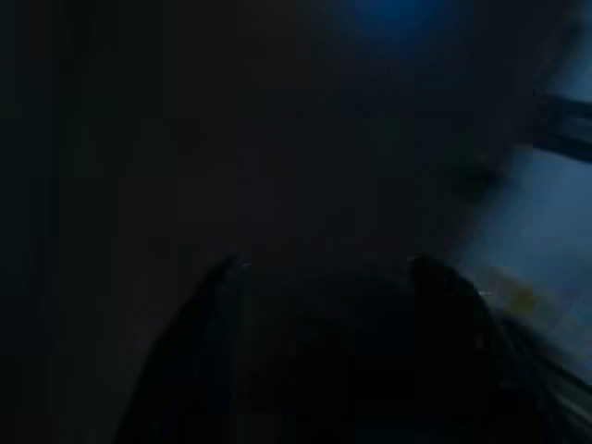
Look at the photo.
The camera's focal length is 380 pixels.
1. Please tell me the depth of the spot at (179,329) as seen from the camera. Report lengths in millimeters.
73 mm
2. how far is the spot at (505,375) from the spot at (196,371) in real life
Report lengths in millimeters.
54 mm
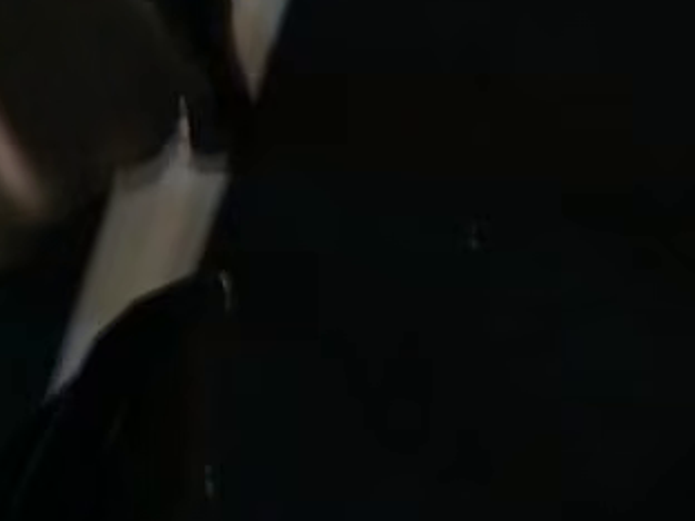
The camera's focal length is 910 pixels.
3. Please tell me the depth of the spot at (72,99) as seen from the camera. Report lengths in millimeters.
252 mm
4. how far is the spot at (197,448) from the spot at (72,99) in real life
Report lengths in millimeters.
171 mm
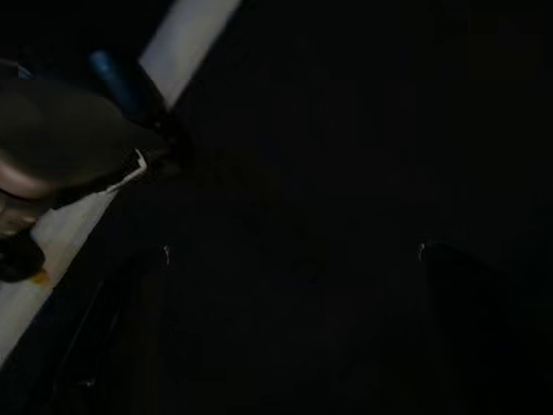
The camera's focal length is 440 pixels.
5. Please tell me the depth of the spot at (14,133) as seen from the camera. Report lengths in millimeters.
223 mm
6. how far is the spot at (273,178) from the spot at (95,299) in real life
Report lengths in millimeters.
482 mm
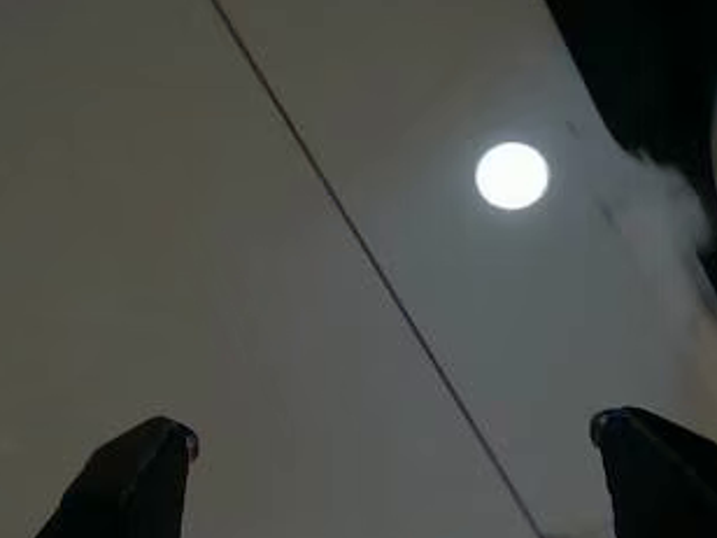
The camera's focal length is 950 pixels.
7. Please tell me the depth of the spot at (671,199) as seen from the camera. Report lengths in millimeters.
639 mm
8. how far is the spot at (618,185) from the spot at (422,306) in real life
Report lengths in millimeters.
169 mm
